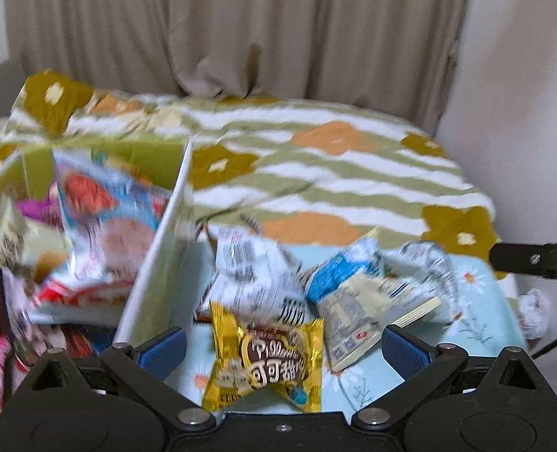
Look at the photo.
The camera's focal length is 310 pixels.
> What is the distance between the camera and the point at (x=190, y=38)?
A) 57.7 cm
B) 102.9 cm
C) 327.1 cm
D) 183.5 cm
B
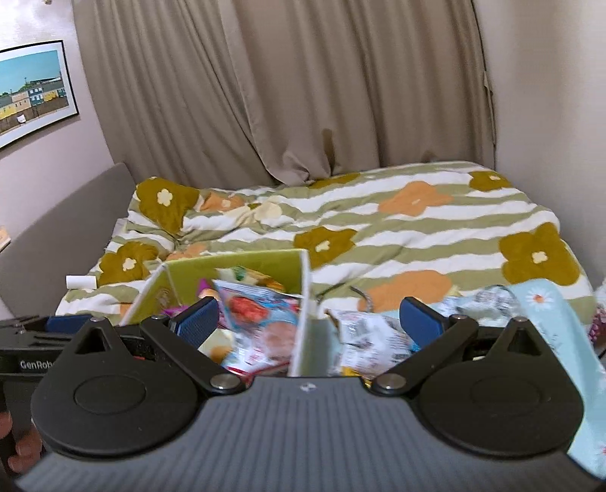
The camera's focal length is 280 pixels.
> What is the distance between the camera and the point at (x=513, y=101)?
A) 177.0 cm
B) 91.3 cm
B
